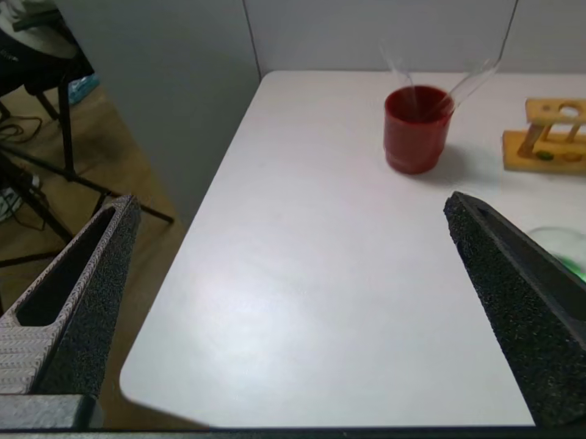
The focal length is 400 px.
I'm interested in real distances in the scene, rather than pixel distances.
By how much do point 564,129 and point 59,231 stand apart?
158.8 cm

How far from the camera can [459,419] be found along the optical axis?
1.201 feet

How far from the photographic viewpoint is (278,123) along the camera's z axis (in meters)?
0.648

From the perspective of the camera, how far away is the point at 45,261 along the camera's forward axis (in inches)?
60.62

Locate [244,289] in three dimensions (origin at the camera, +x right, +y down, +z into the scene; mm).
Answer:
(-59, 85, 473)

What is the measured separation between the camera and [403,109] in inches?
20.71

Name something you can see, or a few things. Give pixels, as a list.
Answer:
- beaker (585, 266)

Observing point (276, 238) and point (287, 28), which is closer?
point (276, 238)

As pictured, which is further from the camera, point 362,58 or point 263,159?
point 362,58

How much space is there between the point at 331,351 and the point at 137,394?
0.702 feet

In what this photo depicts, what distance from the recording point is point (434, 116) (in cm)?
52.1

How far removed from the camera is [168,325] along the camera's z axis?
45.8 centimetres

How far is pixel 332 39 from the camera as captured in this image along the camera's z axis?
665 millimetres

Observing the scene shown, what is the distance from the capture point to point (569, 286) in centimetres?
8.8

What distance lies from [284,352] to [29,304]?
0.371m

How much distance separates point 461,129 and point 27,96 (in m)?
2.776

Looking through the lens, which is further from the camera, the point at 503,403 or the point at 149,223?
the point at 149,223

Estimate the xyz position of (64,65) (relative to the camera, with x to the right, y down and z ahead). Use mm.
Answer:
(-894, -603, 1462)
